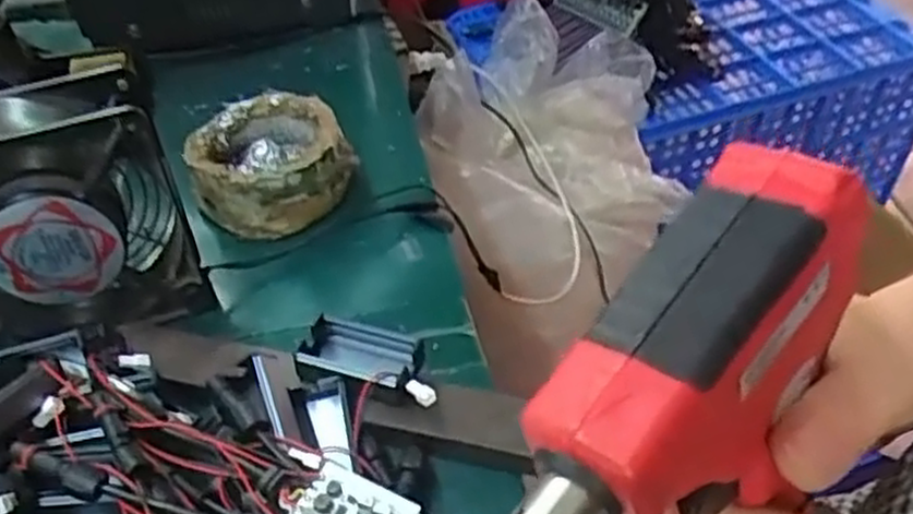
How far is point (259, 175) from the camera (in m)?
0.464
